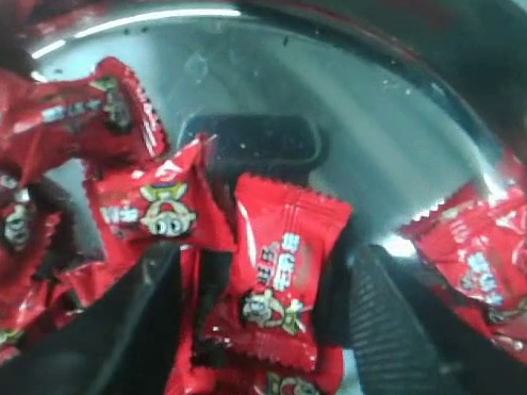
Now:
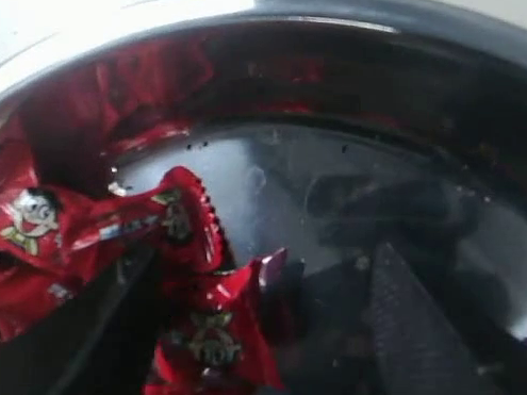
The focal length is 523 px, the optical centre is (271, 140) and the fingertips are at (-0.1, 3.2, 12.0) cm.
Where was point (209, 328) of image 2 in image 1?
[163, 201]
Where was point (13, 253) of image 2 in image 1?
out of view
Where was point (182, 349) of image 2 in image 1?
[135, 225]
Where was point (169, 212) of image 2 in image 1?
[110, 98]
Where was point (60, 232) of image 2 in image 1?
out of view
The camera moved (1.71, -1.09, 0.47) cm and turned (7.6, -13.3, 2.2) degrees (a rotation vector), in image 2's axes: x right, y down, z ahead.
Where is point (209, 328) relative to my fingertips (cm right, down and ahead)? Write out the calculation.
Same point in image 1: (163, 201)
Lens distortion: small
Corrected for the turn = (163, 201) rotated by (-7.6, 13.3, -2.2) degrees = (289, 273)
Shift in x = 289 - 209 = 80 px
Pixels from centre = 289 - 271 = 18 px
Depth = (focal length · move right - pixels from centre · move ahead) / shift = (523 · 1.71 - 18 · 0.47) / 80 = (894.33 - 8.46) / 80 = 885.87 / 80 = 11.1 cm
Right of the camera = (x - centre x) · depth / focal length = (209 - 271) · 11.1 / 523 = -1.3 cm
Down from the camera = (y - centre y) · depth / focal length = (328 - 140) · 11.1 / 523 = 4.0 cm
From the fingertips = (right, down, depth) - fingertips = (-1.3, 4.0, 11.1) - (-0.1, 3.2, 12.0) = (-1.2, 0.8, -0.9) cm
Would closing now pinch that exact spot? yes
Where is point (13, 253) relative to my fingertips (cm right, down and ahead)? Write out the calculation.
Same point in image 1: out of view, so can't triangulate
Estimated depth ≈ 13.3 cm
Right of the camera = (x - centre x) · depth / focal length = (13 - 271) · 13.3 / 523 = -6.6 cm
Down from the camera = (y - centre y) · depth / focal length = (253 - 140) · 13.3 / 523 = 2.9 cm
From the fingertips = (right, down, depth) - fingertips = (-6.6, 2.9, 13.3) - (-0.1, 3.2, 12.0) = (-6.5, -0.3, 1.3) cm
Would closing now pinch that exact spot? no
